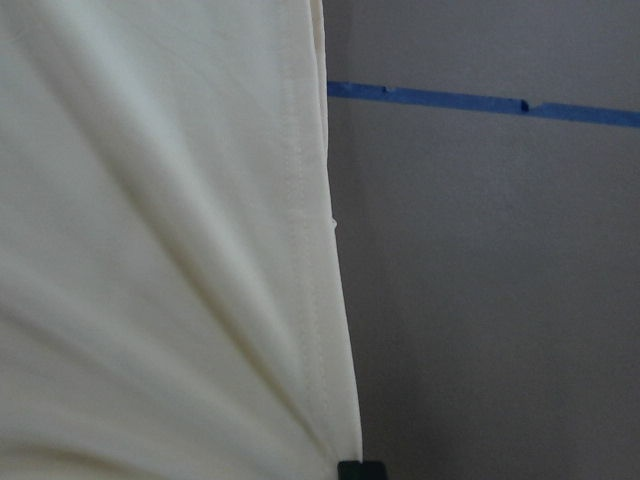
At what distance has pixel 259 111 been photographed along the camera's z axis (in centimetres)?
24.0

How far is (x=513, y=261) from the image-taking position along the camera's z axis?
0.219 m

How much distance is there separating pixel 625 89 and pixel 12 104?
1.072 ft

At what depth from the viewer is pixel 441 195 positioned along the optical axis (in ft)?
0.760

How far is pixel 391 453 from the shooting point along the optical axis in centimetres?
19.3

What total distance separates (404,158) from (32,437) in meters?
0.210

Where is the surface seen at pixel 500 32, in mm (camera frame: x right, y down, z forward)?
(103, -119, 266)

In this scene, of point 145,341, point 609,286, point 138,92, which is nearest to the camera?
point 145,341

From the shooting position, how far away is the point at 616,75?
253 millimetres

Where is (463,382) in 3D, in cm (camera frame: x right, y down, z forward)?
(6.2, 6.3, 20.1)

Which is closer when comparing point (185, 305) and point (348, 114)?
point (185, 305)

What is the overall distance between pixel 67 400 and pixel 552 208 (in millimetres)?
237

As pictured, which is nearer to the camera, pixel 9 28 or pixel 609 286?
pixel 609 286

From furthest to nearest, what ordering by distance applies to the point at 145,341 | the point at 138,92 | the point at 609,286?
the point at 138,92
the point at 609,286
the point at 145,341

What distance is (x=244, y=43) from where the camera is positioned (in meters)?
0.254

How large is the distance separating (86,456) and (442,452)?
0.476 feet

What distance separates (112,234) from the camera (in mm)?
214

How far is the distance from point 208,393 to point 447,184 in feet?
0.489

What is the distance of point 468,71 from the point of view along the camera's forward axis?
0.844ft

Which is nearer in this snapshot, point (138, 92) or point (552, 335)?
point (552, 335)

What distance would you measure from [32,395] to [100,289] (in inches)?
2.00

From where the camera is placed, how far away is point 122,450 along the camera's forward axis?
0.601ft

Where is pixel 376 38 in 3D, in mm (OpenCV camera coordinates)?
(32, -116, 268)
